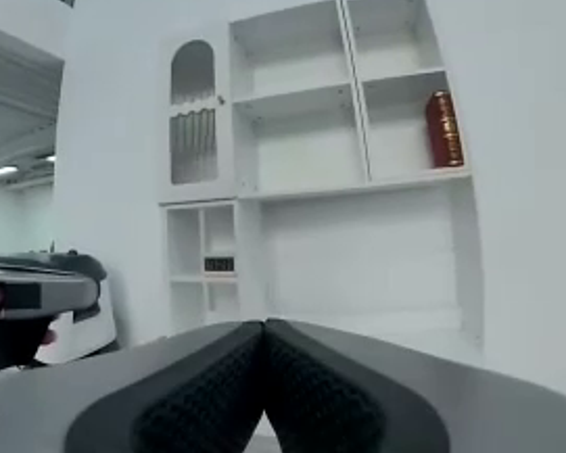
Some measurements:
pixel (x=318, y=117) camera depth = 46.0 in.
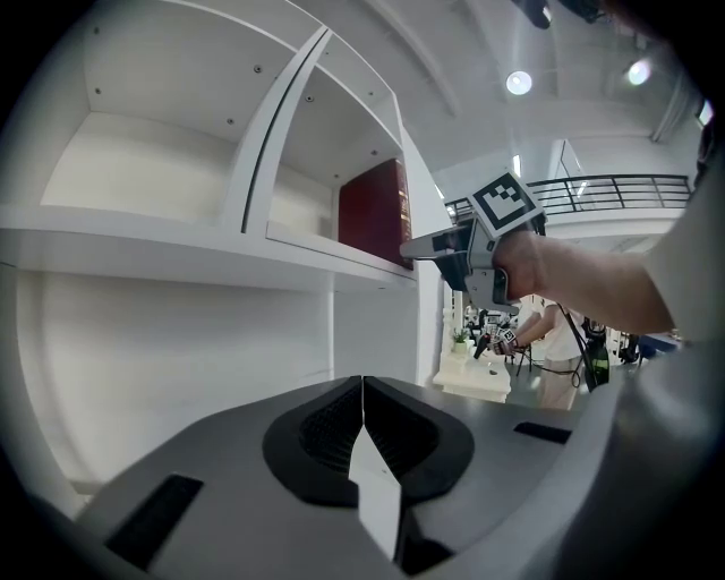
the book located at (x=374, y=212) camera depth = 12.4 in.
